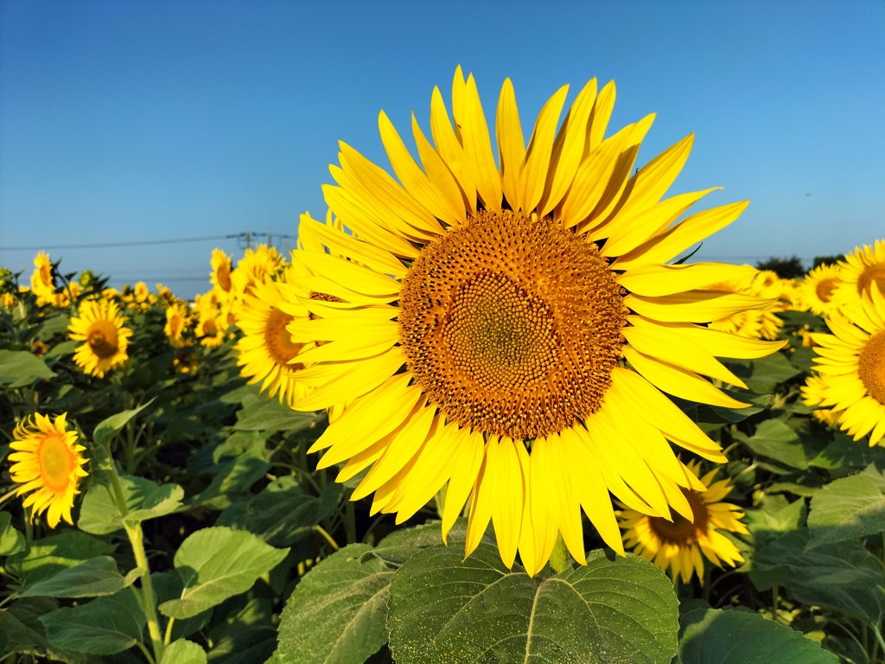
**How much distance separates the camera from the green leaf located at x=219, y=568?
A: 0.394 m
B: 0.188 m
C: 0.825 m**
C: 0.825 m

